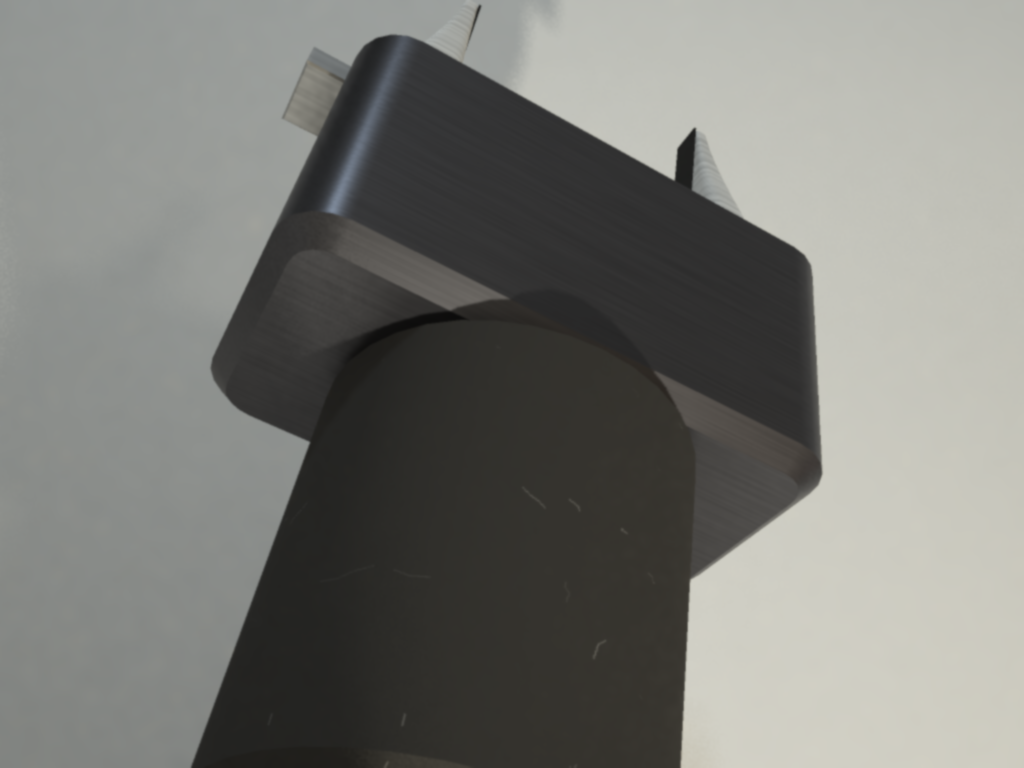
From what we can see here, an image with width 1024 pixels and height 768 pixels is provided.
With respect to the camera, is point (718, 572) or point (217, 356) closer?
point (217, 356)

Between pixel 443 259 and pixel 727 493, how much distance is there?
0.218 feet

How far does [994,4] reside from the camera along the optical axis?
1.799 feet

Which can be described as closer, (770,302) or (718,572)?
(770,302)

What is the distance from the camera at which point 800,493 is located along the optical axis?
0.190 meters

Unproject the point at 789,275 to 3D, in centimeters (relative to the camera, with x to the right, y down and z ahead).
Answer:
(5.5, -2.1, 21.4)

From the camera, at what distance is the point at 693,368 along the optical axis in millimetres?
184

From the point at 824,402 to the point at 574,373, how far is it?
0.797ft

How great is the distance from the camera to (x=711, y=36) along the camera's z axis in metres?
0.533

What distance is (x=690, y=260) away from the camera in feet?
0.660

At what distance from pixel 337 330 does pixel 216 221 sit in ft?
0.966

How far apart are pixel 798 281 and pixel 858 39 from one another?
1.200 feet

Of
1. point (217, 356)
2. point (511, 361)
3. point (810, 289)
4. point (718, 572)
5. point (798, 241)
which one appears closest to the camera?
point (511, 361)

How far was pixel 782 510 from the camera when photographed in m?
0.194

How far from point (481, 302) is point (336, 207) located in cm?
2.7

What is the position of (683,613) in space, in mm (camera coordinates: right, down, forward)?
(25, 33, 158)

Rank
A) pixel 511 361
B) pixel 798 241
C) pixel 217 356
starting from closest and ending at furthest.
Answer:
pixel 511 361, pixel 217 356, pixel 798 241

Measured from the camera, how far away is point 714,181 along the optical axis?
0.255 meters

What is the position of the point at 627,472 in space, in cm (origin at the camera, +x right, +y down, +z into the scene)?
(1.7, 1.3, 15.5)

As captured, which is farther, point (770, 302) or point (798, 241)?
point (798, 241)

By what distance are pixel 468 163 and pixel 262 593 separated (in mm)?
81

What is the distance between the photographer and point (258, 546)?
347 mm

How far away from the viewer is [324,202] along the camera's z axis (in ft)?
0.545
